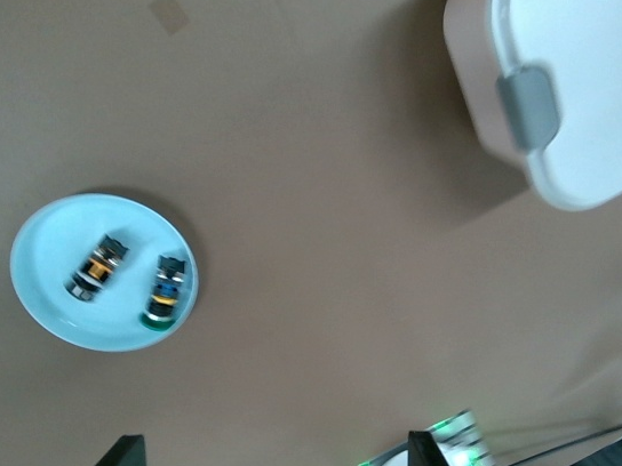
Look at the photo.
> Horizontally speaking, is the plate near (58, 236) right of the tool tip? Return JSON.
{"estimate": false}
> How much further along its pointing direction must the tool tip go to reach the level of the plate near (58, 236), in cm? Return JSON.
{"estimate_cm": 31.0}
